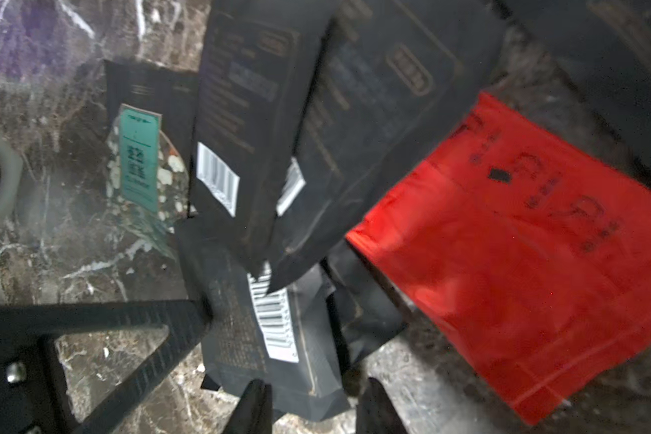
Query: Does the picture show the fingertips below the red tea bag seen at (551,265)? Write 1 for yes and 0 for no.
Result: 1.
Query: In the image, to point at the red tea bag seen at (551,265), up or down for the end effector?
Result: Up.
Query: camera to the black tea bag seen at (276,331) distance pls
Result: 12.5 cm.
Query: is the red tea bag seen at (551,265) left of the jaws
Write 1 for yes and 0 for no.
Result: 0
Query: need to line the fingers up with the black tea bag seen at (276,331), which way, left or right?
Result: Left.
